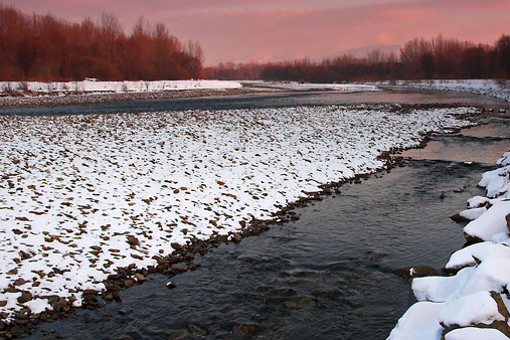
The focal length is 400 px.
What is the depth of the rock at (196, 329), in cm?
630.1
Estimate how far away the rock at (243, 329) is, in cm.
628.9
